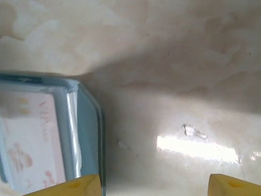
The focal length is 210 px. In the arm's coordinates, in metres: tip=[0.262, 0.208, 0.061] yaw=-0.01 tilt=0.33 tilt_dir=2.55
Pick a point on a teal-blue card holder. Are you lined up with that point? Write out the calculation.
Teal-blue card holder: at (92, 119)
Spot straight below the gripper: (175, 136)
Gap right in the picture ~ -0.058 m
Gap up in the picture ~ 0.009 m
Picture right, in the arm's axes = (cos(yaw), sin(yaw)) = (cos(-0.01), sin(-0.01)) = (1.000, -0.010)
Picture up, in the arm's axes = (-sin(yaw), cos(yaw)) = (0.010, 1.000)
Move = gap right * picture right + gap up * picture up = -0.058 * (1.000, -0.010) + 0.009 * (0.010, 1.000) = (-0.058, 0.010) m
Goal = tip + move = (0.262, 0.208) + (-0.058, 0.010) = (0.204, 0.218) m
Distance to move = sqrt((-0.058)**2 + 0.010**2) = 0.059 m
Lined up (within 0.02 m)? 0.059 >= 0.02, so no
